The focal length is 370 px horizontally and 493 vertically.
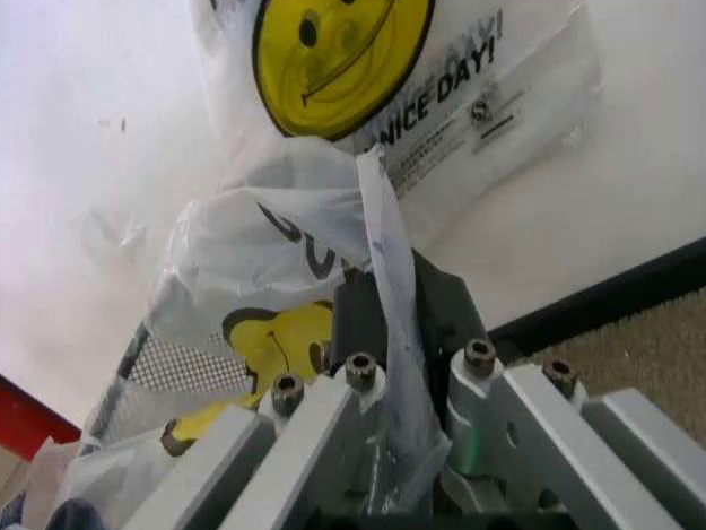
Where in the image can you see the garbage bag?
(390, 300)

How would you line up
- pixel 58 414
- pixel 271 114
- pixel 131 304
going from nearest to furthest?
pixel 271 114
pixel 131 304
pixel 58 414

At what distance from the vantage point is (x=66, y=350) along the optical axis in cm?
58.8

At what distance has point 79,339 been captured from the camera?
0.571 metres

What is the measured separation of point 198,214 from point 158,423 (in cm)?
10.2

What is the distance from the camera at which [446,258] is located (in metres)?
0.419

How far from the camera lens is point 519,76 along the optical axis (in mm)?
313

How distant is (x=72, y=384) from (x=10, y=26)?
477 millimetres

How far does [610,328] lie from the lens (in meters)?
0.429

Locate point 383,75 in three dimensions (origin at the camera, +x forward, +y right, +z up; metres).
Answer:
(0.310, 0.026, 0.120)

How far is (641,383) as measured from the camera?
0.384 meters

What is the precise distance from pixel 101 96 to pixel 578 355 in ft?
1.855

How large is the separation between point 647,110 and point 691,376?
0.667ft

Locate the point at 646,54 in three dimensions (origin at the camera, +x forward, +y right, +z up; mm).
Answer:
(298, 239, 128)

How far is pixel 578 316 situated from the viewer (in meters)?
0.434

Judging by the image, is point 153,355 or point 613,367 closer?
point 153,355

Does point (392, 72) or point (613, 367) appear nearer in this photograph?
point (392, 72)

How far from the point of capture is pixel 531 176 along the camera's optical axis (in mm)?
360
